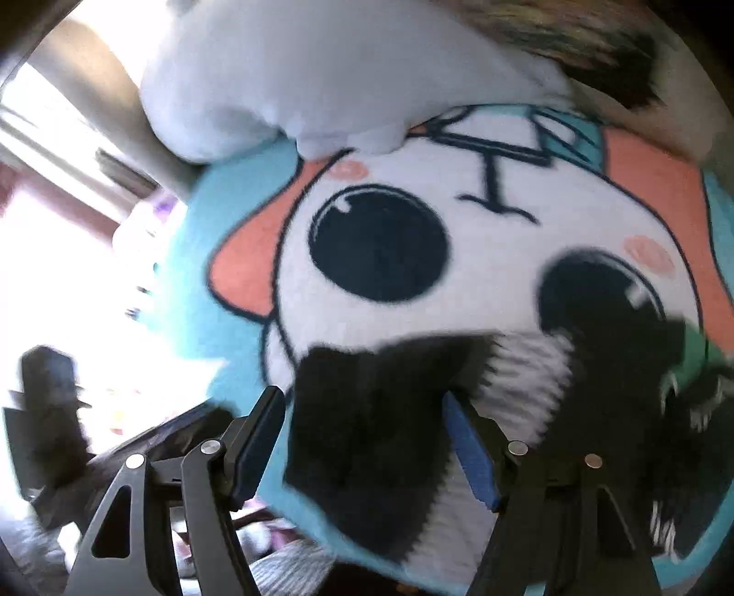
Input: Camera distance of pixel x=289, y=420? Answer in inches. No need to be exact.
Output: 7 in
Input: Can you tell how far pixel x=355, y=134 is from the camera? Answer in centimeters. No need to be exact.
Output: 20 cm
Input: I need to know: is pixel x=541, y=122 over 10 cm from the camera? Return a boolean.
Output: true
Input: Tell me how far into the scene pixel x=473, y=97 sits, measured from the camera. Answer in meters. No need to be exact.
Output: 0.16 m
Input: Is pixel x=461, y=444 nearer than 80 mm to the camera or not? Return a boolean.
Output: false
